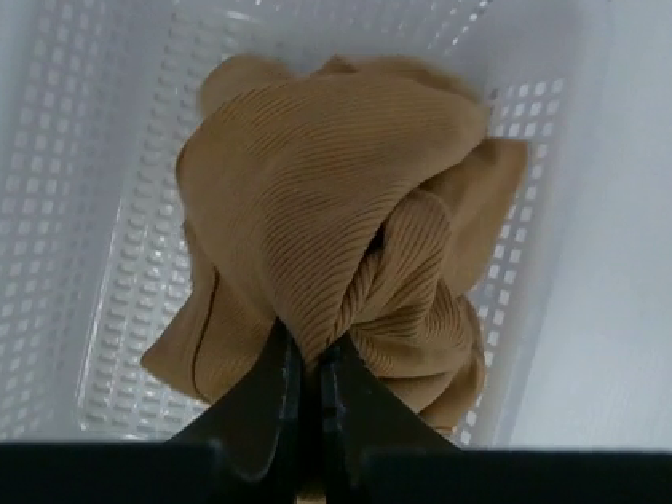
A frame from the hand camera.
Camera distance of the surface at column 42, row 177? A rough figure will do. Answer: 31 centimeters.
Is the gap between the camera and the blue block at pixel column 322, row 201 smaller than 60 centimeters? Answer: I can't answer that: there isn't a blue block in the photo.
